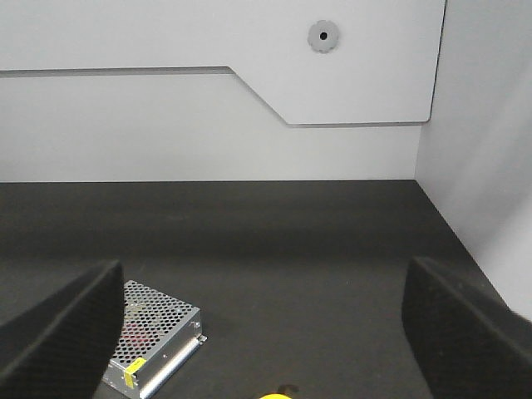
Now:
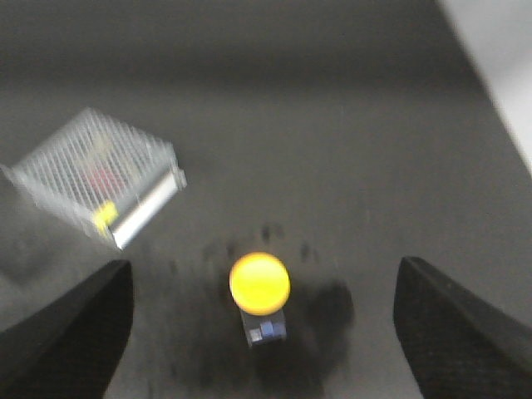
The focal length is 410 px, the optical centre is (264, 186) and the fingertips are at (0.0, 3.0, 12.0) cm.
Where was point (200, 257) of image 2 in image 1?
out of view
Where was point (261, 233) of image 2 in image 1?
[277, 390]
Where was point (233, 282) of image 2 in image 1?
out of view
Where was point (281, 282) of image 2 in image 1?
out of view
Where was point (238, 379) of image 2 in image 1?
out of view
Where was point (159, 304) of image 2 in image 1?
out of view
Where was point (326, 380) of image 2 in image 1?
out of view
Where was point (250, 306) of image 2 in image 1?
out of view
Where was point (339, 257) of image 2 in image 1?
out of view
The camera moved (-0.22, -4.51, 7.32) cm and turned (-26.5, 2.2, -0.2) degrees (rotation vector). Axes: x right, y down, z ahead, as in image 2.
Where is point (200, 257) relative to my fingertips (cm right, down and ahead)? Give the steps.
In image 1: out of view, so can't triangulate
Depth by eye: about 37.1 cm
Right of the camera = (x - centre x) * depth / focal length = (200 - 264) * 37.1 / 410 = -5.8 cm
Down from the camera = (y - centre y) * depth / focal length = (257 - 186) * 37.1 / 410 = 6.4 cm
Offset = (right, down, depth) - fingertips = (-5.8, 6.4, 37.1) - (0.0, 3.0, 12.0) = (-5.8, 3.4, 25.1) cm
Is that point where the fingertips would close? no
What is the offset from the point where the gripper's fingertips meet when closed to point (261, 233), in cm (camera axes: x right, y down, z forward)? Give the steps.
In image 1: (277, 390)
Lens distortion: small
With the camera's turn undone = (277, 390) rotated by (26.5, -2.2, 0.2) degrees = (260, 186)
Parallax in y = 186 - 233 = -47 px
Pixels from centre = 186 - 186 = 0 px
Depth = (focal length * move down - pixels from centre * move ahead) / parallax = (410 * (-4.51) - 0 * 7.32) / (-47) = (-1849.1 - 0) / (-47) = -1849.1 / (-47) = 39.3 cm
Right of the camera = (x - centre x) * depth / focal length = (261 - 264) * 39.3 / 410 = -0.3 cm
Down from the camera = (y - centre y) * depth / focal length = (233 - 186) * 39.3 / 410 = 4.5 cm
Offset = (right, down, depth) - fingertips = (-0.3, 4.5, 39.3) - (0.0, 3.0, 12.0) = (-0.3, 1.5, 27.3) cm
Is that point where the fingertips would close? no
